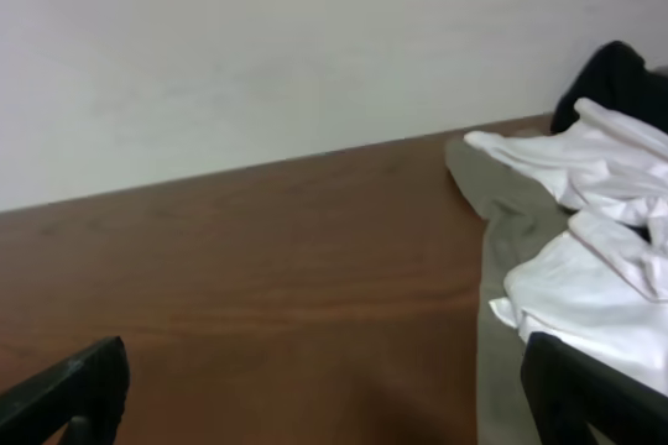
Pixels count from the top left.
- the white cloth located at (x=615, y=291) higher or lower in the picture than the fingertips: higher
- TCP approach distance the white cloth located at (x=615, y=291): 138mm
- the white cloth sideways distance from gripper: right by 183mm
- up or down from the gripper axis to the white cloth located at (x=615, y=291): down
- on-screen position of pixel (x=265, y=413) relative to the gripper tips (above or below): below
